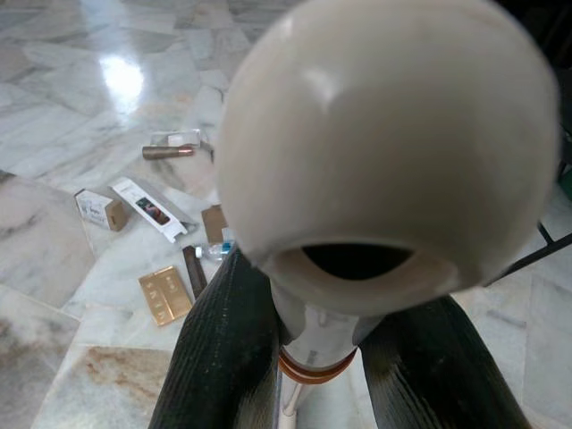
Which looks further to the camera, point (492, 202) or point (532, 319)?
point (532, 319)

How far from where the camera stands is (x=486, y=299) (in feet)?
2.93

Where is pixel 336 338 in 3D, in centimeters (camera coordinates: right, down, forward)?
(0.9, 2.4, 7.1)

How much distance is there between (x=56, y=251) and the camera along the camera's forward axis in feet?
3.03

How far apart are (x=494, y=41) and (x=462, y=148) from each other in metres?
0.02

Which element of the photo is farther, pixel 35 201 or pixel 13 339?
pixel 35 201

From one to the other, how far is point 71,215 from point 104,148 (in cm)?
29.5

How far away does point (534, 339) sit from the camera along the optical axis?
836 millimetres

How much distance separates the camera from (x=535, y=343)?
2.726ft

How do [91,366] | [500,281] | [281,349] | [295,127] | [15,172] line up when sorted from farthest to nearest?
[15,172] > [500,281] > [91,366] > [281,349] > [295,127]

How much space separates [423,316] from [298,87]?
4.8cm

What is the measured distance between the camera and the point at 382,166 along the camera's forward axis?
0.172ft

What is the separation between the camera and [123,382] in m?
0.73

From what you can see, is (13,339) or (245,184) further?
(13,339)

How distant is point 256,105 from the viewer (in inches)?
2.41

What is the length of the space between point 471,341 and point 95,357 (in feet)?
2.85

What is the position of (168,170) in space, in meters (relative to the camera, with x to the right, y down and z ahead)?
(-0.379, -0.138, 1.140)

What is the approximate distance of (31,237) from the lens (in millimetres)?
950

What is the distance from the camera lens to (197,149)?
121.2 centimetres

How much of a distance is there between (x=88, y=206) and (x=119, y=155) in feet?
0.95

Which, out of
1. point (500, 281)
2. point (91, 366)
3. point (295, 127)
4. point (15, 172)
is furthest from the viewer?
point (15, 172)

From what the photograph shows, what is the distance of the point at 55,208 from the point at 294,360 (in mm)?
1142

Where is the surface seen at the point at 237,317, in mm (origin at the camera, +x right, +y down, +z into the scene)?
(-9, 18, 63)
